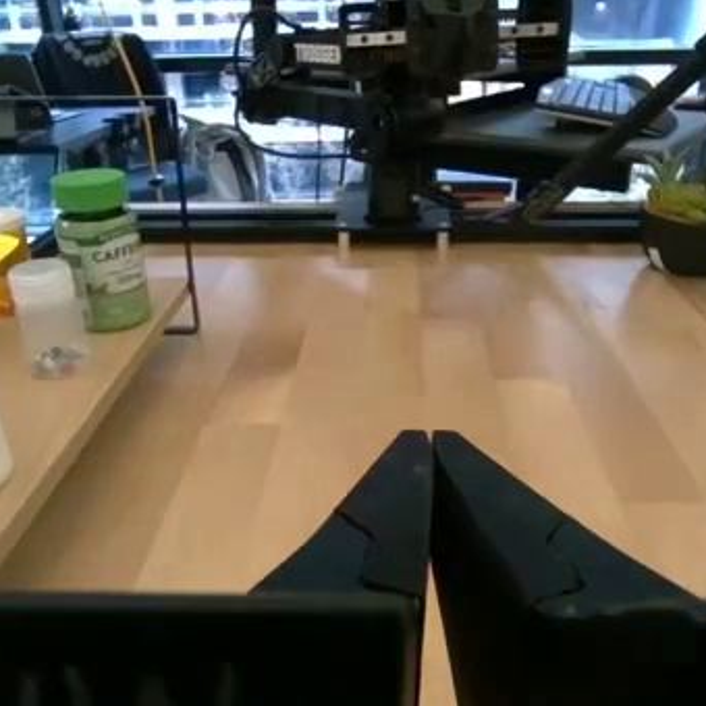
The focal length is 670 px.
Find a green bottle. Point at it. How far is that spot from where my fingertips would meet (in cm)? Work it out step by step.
Where the fingertips would meet: pixel (431, 462), depth ≈ 11.0 cm
Green bottle: pixel (98, 237), depth ≈ 42.6 cm
Ahead = object depth - fingertip depth = 42.6 - 11.0 = 31.6 cm
Right of the fingertips ≈ -18.2 cm
Down from the fingertips ≈ -8.7 cm
Distance = √(ahead² + right² + down²) = √(31.6² + (-18.2)² + (-8.7)²) = 37.5 cm
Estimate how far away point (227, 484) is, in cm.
36.3
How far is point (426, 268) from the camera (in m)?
0.664
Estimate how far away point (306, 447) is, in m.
0.393
